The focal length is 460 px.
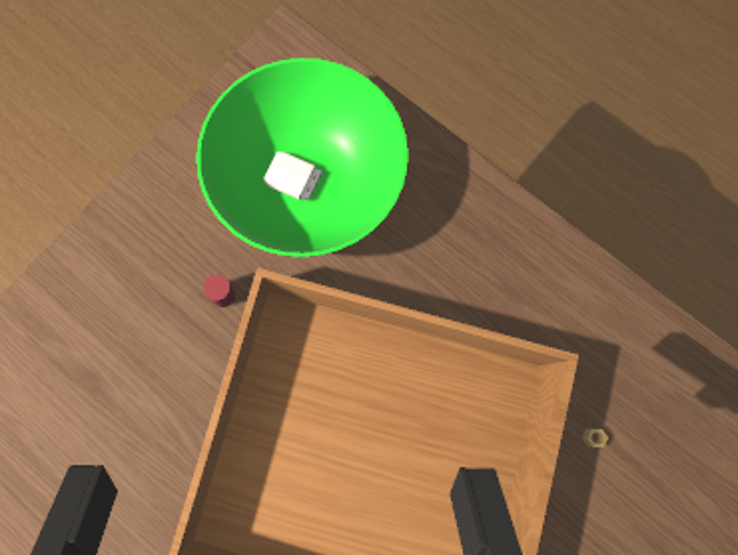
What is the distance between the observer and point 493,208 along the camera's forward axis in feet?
1.60

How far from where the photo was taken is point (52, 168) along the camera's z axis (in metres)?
1.28

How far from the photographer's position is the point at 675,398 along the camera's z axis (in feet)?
1.50

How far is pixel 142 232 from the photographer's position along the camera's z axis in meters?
0.44

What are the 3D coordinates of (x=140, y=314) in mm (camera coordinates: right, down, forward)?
(-223, 37, 418)

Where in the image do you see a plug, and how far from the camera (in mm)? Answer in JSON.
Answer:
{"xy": [292, 176], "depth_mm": 456}

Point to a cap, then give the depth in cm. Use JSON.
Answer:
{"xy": [218, 290], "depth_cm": 40.3}

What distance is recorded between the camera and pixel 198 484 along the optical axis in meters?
0.34

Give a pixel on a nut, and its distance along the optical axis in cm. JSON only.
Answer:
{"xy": [589, 438], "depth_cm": 42.9}

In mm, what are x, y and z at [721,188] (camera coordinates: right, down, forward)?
(942, -222, 1486)

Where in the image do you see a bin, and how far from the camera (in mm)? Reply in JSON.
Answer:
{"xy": [369, 460], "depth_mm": 405}

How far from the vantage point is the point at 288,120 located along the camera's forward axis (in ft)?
1.54

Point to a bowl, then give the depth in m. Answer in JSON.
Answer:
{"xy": [314, 132], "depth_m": 0.477}

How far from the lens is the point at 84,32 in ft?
4.62

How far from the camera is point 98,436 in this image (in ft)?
1.26
